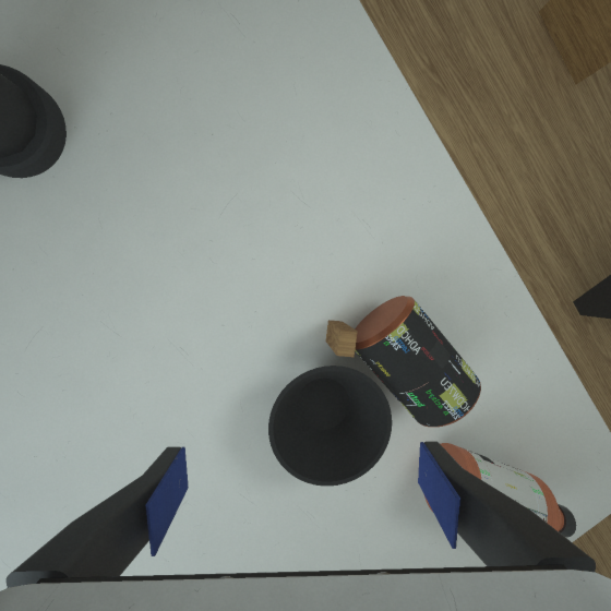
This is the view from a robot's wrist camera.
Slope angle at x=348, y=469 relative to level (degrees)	67
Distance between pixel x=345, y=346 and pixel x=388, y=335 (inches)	1.5
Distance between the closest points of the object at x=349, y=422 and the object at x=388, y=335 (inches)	0.4
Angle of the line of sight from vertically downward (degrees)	7
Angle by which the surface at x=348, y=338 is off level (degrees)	0
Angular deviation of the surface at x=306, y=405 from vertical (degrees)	90
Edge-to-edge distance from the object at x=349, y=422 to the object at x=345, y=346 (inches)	0.4
